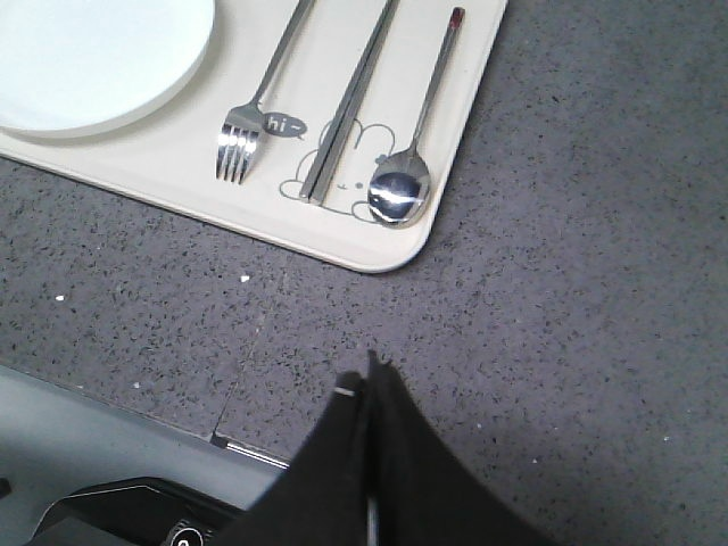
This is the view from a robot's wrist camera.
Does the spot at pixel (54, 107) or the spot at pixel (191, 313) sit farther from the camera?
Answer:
the spot at pixel (54, 107)
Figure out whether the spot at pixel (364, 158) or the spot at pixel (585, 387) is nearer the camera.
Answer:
the spot at pixel (585, 387)
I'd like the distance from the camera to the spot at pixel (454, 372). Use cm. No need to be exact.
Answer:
roughly 30 cm
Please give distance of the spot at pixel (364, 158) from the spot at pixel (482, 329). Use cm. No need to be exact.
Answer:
roughly 13 cm
